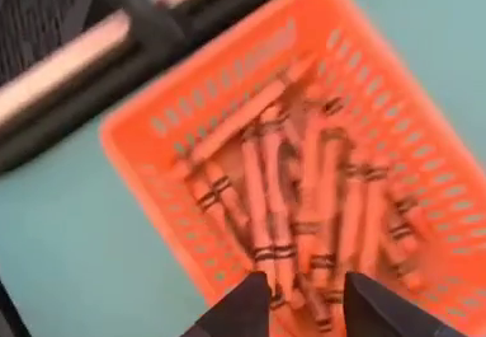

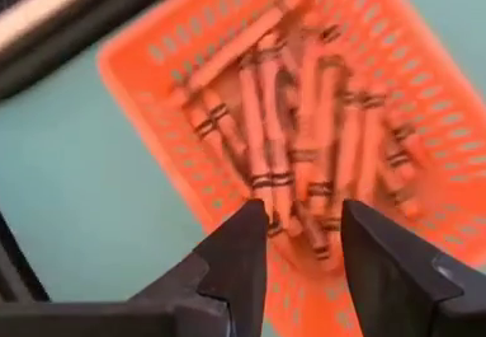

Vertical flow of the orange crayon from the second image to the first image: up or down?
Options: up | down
down
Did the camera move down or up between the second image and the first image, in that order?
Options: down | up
up
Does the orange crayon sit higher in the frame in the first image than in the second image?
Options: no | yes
no
